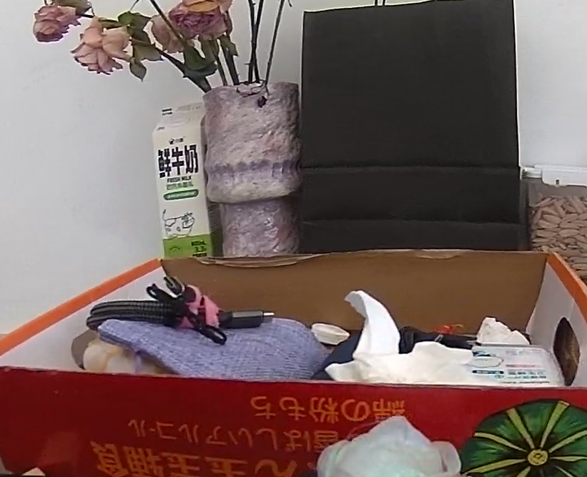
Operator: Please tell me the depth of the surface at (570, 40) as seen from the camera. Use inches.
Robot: 23.3 inches, roughly.
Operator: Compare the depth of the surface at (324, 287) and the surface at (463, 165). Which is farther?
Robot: The surface at (463, 165), by depth.
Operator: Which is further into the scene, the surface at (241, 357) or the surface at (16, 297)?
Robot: The surface at (16, 297) is deeper.
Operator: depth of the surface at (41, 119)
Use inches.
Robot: Somewhere near 36.9 inches.
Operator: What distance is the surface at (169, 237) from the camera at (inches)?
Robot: Maybe 29.3 inches.
